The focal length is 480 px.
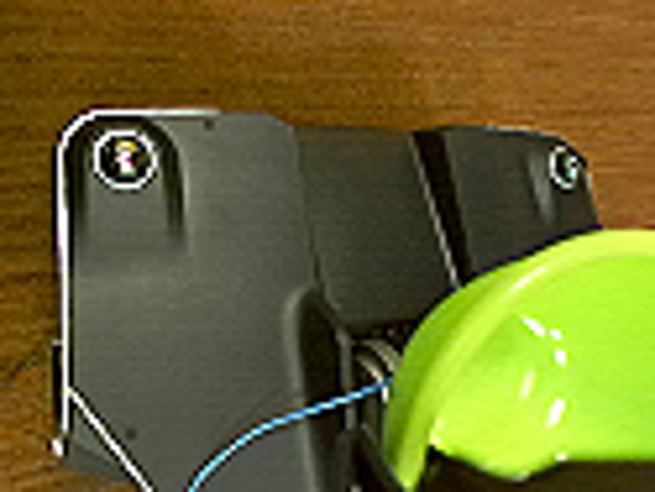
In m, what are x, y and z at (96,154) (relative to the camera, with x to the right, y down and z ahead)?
(-0.205, -0.082, 0.410)

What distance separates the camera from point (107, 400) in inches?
14.79

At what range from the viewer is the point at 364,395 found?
1.274 feet

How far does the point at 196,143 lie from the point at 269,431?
27.7 centimetres

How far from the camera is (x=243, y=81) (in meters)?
0.644

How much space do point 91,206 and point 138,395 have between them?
16.7cm

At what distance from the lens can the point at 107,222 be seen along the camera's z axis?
407mm

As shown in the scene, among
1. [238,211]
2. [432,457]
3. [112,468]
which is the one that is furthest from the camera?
[238,211]

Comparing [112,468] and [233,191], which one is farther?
[233,191]

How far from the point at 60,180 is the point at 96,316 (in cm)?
12.4

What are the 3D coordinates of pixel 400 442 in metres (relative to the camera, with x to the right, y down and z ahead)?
(0.021, 0.057, 0.139)

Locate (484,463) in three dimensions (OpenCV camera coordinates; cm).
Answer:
(4.9, 6.8, 15.1)

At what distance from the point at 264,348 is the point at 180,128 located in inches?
8.91

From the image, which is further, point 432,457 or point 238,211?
point 238,211

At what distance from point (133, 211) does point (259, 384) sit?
19.1cm

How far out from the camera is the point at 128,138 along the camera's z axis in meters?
0.417

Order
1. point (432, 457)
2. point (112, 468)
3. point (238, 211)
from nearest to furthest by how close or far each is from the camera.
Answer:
1. point (432, 457)
2. point (112, 468)
3. point (238, 211)

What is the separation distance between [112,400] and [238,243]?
17.2cm

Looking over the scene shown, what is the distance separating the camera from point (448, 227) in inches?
22.53

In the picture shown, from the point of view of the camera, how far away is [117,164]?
0.411 m

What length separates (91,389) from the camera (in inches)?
14.79

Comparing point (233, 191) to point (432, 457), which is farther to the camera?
point (233, 191)

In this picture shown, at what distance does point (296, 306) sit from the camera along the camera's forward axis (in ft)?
1.469
